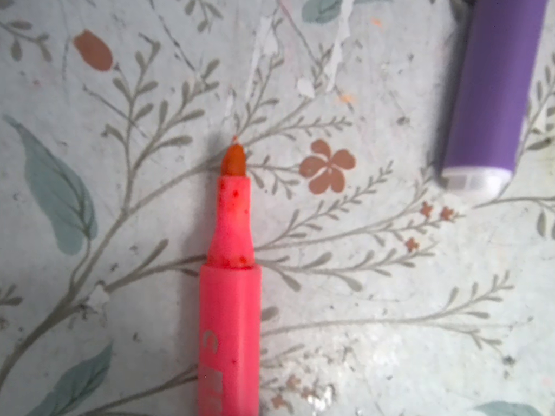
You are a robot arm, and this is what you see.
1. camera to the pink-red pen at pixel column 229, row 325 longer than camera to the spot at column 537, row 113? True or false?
False.
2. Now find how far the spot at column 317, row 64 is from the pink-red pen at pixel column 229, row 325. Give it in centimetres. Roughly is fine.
Roughly 6 centimetres in a straight line.
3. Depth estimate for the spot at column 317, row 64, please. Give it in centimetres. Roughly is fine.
I'd say 10 centimetres.
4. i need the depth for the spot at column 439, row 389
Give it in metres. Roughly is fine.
I'd say 0.11 metres.
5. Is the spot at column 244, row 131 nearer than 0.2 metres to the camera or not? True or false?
True.
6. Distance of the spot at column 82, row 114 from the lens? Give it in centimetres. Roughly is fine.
The depth is 8 centimetres.
